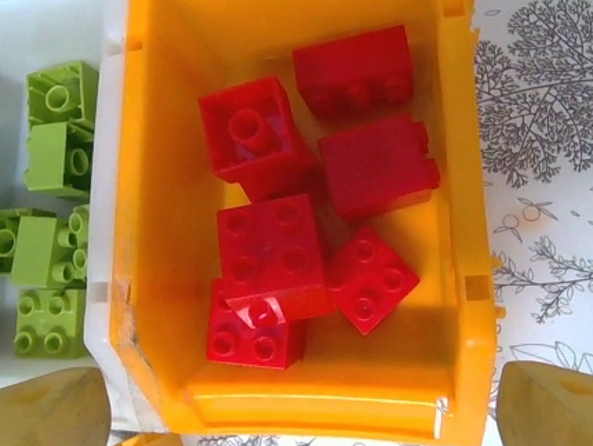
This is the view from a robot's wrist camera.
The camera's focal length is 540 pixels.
(1) Suppose the robot's fingers can barely span the red block at (357, 73). Would they span the orange bin at (219, 18)? Format: JSON
Solution: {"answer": "no"}
(2) Which would be easier to squeeze onto a nearly full shelf, the orange bin at (219, 18) or the red block at (357, 73)? Format: JSON
Solution: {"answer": "the red block"}
